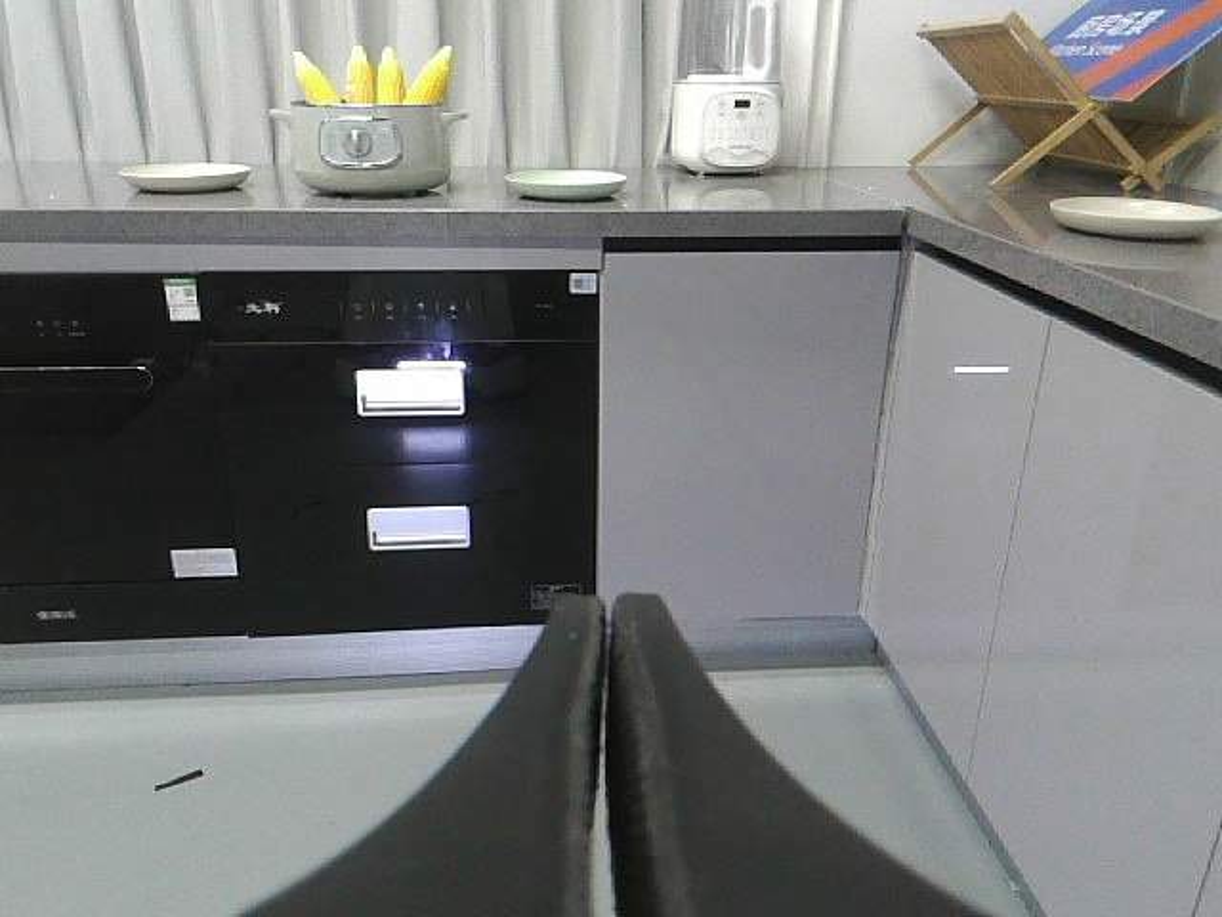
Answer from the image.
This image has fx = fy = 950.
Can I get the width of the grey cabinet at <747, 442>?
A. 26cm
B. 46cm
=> B. 46cm
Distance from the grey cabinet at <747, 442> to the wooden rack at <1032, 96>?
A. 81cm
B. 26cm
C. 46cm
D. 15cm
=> A. 81cm
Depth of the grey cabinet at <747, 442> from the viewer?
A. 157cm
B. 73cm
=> A. 157cm
